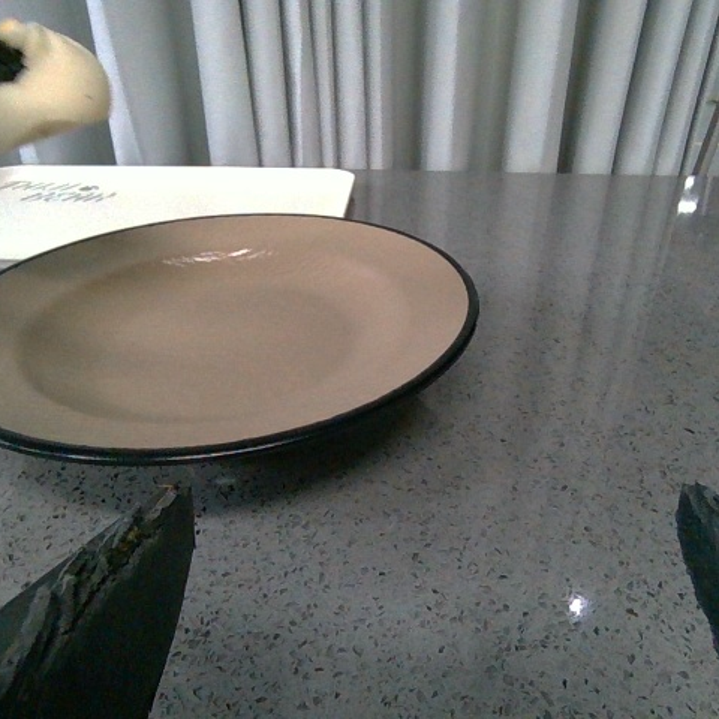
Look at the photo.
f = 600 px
The creamy-white bun lies, in relation to the plate at (184,340), on the left side of it in the image.
Sliding the creamy-white bun over to the plate at (184,340) would move it in the image in this vertical direction: down.
